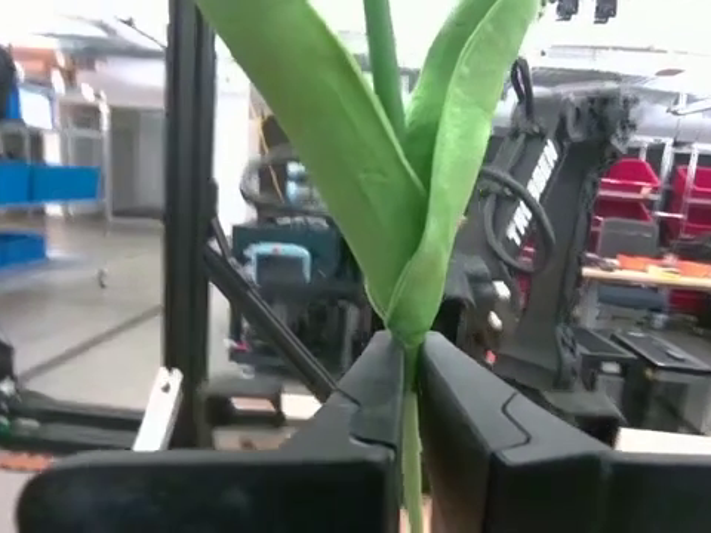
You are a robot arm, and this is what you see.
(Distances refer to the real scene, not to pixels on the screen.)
Between the point at (630,433) and the point at (374,373), how far is it? Answer in a sentence. -> They're about 0.67 m apart.
What's the range from the camera to the point at (701,133)? Tell me briefly. -> Depth: 3.98 m.
Determine whether the point at (145,364) is positioned farther from the camera than the point at (582,59). -> No
How far are the point at (165,171) and the point at (701,133) from each other? Answer in a sentence. -> I'd say 4.84 m.
At what distance from the camera does the point at (165,171) appear? Tell me briefly. -> 0.44 m.
